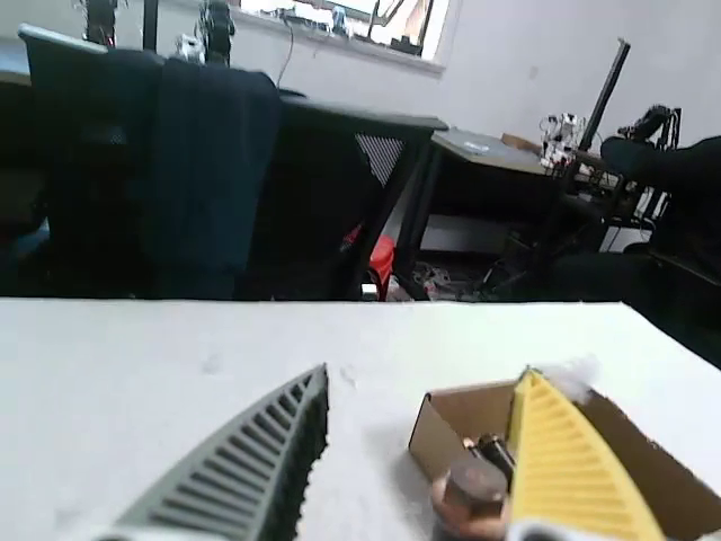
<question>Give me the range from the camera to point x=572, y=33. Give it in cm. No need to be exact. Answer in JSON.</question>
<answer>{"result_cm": 247}</answer>
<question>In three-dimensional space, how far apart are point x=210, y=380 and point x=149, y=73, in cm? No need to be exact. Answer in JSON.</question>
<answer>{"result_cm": 35}</answer>
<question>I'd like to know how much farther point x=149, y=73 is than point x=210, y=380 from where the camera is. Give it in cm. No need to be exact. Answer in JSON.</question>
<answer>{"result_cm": 11}</answer>
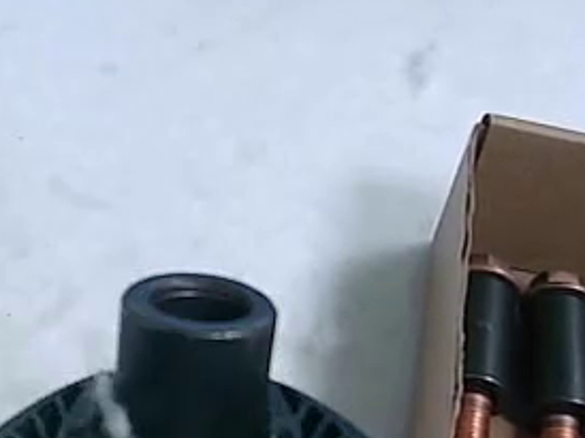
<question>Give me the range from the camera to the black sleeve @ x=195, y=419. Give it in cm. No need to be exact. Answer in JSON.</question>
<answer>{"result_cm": 12}</answer>
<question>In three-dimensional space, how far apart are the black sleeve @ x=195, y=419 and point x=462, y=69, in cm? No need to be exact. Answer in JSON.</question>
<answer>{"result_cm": 26}</answer>
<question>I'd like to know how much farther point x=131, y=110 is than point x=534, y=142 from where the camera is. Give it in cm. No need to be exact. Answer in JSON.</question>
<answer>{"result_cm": 6}</answer>
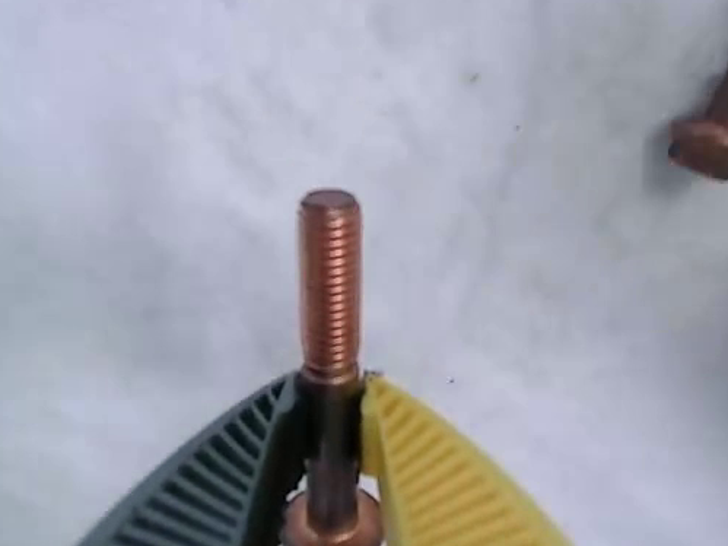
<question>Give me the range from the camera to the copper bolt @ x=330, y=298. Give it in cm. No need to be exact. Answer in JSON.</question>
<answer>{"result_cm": 11}</answer>
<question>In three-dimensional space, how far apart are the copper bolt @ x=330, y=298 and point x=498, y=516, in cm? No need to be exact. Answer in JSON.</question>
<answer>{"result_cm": 4}</answer>
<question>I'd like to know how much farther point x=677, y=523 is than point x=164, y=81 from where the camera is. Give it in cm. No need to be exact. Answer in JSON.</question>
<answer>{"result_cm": 8}</answer>
